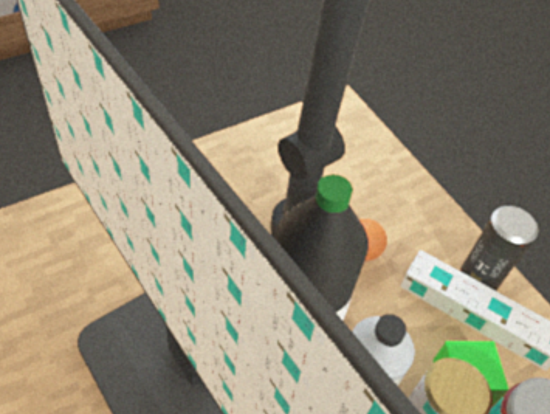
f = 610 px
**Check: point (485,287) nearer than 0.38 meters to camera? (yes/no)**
no

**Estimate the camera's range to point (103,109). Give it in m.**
0.466 meters

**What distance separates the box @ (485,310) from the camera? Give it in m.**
0.787 meters

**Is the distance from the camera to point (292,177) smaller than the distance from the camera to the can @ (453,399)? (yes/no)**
no

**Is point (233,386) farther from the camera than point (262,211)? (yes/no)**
no

